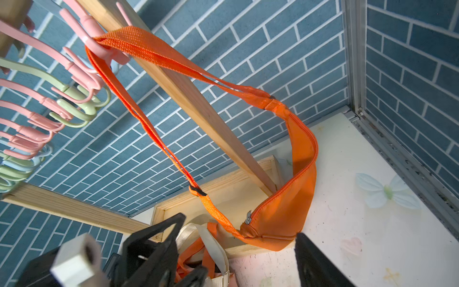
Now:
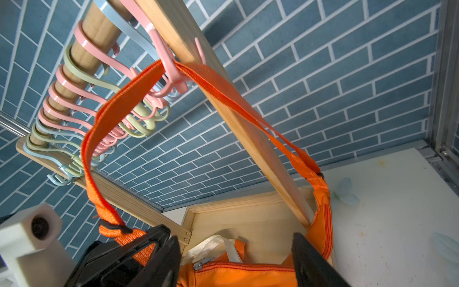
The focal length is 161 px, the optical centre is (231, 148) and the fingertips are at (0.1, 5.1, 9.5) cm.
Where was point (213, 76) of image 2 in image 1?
[140, 35]
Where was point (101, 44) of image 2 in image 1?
[8, 17]
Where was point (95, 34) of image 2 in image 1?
out of view
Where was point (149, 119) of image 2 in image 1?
[86, 104]
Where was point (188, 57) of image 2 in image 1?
[115, 26]
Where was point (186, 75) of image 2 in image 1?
[112, 47]
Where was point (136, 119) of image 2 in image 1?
[71, 104]
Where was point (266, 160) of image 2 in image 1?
[217, 130]
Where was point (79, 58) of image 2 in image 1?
out of view
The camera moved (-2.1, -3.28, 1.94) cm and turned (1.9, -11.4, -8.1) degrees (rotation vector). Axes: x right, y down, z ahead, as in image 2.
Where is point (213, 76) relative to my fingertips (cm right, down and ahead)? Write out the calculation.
In image 1: (140, 35)
Lens distortion: small, but non-square pixels can throw off triangulation
Depth by eye ≈ 15.1 cm
Right of the camera ≈ -1.7 cm
Down from the camera ≈ -6.3 cm
Offset = (right, down, depth) - fingertips = (-1.7, -6.3, 15.1) - (0.1, 5.1, 9.5) = (-1.8, -11.4, 5.6) cm
Between the fingers? no
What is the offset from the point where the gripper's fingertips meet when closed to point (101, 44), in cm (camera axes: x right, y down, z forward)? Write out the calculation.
In image 1: (8, 17)
Lens distortion: small, but non-square pixels can throw off triangulation
Depth by eye ≈ 17.6 cm
Right of the camera ≈ -14.2 cm
Down from the camera ≈ -10.6 cm
Offset = (right, down, depth) - fingertips = (-14.2, -10.6, 17.6) - (0.1, 5.1, 9.5) = (-14.3, -15.7, 8.1) cm
Between the fingers? no
